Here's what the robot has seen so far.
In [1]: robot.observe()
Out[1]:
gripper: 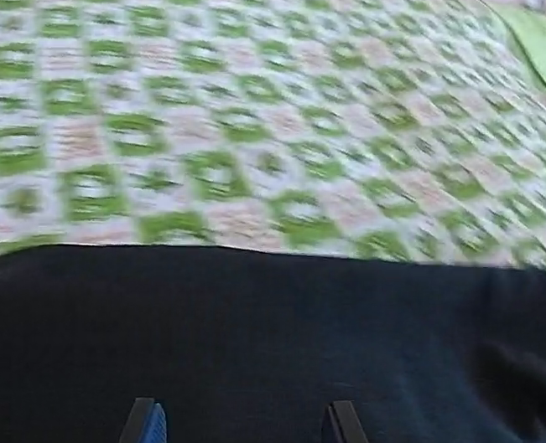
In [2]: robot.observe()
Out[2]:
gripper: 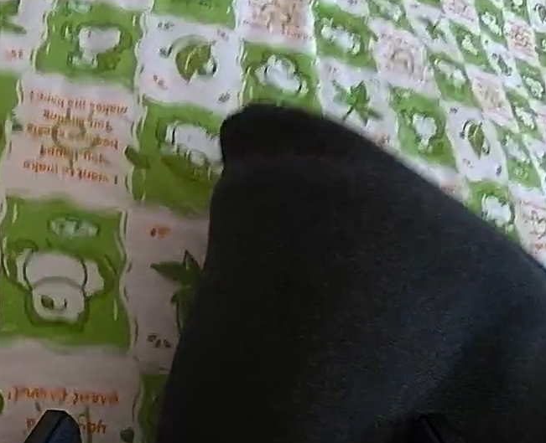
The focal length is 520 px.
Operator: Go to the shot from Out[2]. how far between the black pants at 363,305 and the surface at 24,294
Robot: They're about 89 millimeters apart.
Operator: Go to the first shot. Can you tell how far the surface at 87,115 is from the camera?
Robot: It's about 338 millimeters away.
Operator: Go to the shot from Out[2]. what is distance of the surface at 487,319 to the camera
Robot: It's 127 millimeters away.
